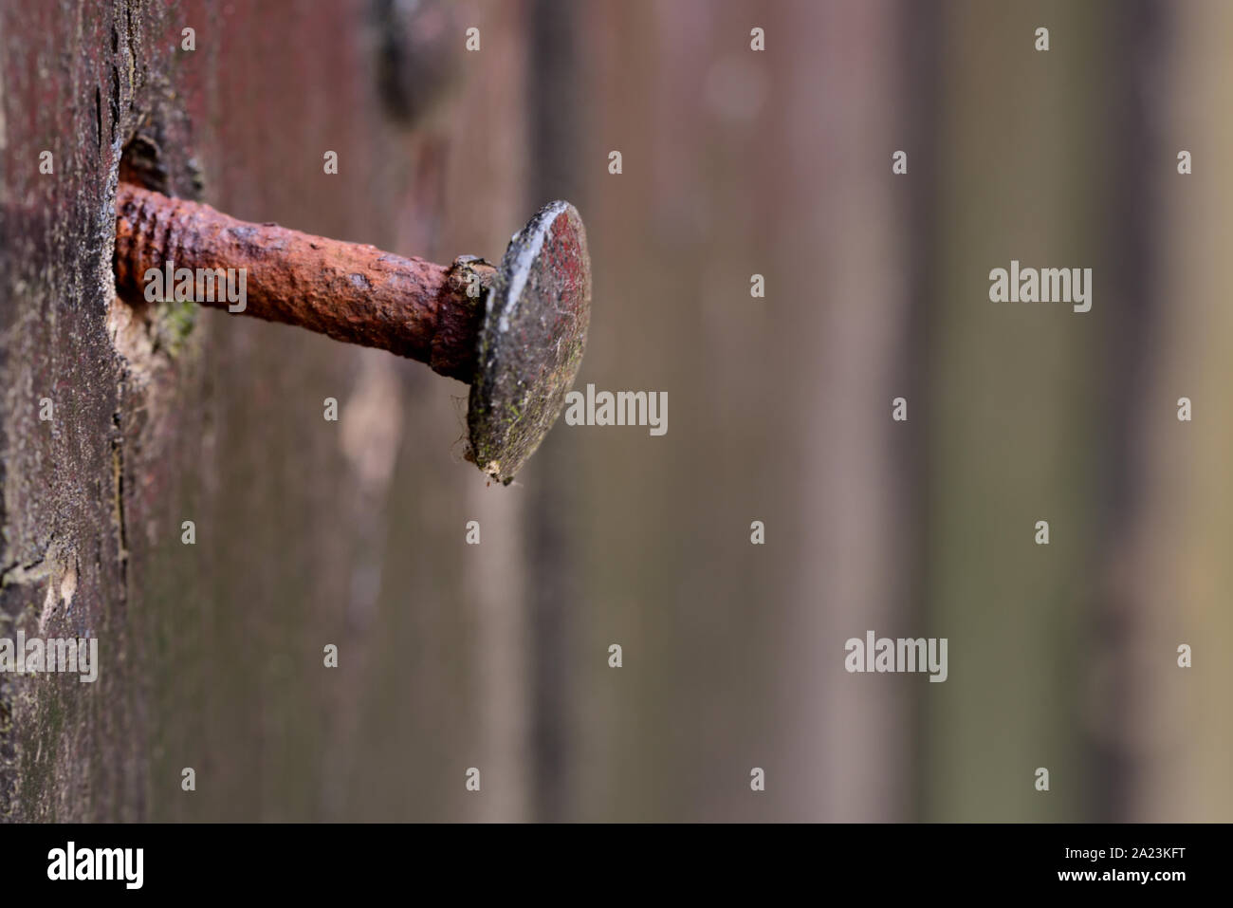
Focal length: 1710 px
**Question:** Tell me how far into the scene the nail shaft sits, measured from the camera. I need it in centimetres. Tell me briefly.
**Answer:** Estimated at 11.5 cm.

